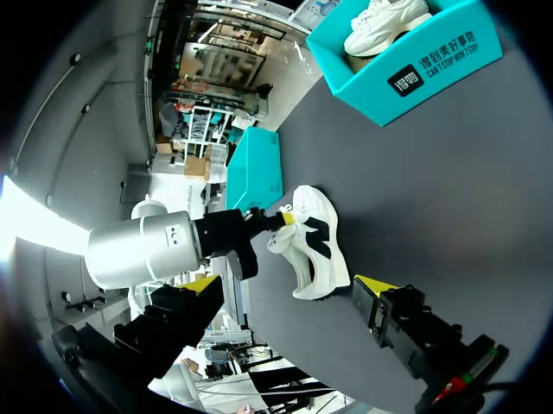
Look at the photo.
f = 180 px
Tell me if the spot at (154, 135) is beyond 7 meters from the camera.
Nope

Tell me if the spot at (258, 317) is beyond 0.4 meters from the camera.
Yep

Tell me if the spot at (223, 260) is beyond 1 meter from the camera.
Yep

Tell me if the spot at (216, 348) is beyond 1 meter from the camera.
Yep

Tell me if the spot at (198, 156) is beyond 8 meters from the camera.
Nope

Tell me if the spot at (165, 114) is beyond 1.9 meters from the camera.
Yep

